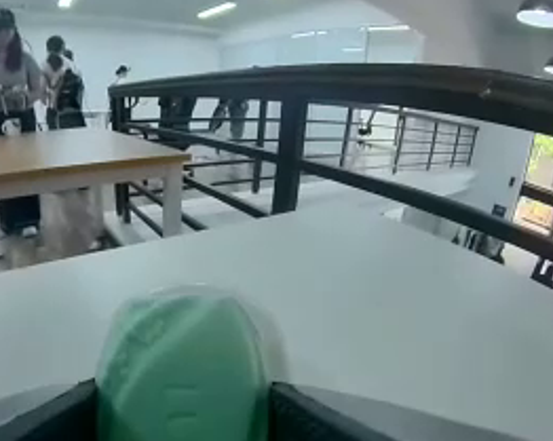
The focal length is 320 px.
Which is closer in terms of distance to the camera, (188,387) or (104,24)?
(188,387)

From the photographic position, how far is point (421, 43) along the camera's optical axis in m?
4.841

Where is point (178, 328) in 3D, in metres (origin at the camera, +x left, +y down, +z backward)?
(0.028, 0.032, -0.088)

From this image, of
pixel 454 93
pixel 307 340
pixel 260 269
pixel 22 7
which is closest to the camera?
pixel 307 340

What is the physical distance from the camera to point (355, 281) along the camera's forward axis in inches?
13.32

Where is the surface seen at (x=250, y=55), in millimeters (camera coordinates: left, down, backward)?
(402, -3314, -6075)

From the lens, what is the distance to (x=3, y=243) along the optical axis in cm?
170.6

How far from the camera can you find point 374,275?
359 millimetres

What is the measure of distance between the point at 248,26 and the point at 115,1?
265.9 cm

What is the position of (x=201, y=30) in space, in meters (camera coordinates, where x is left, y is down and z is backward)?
(1.344, -3.930, -5.884)

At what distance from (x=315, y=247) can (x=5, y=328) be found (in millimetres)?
340

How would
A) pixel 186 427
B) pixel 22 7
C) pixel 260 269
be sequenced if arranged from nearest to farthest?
pixel 186 427
pixel 260 269
pixel 22 7

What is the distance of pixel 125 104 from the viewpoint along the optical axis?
6.179ft

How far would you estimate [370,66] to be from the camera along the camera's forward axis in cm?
63.4

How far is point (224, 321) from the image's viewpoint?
95 mm

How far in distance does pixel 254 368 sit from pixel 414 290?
0.293 metres

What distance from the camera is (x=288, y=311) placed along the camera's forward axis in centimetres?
27.3

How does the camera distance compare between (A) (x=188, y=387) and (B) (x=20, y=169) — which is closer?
(A) (x=188, y=387)

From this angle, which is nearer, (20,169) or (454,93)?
(454,93)

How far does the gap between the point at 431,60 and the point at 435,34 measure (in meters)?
0.432

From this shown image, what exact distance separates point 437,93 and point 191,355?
0.613 metres

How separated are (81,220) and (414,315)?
8.573ft

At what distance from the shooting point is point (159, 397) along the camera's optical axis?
0.077m
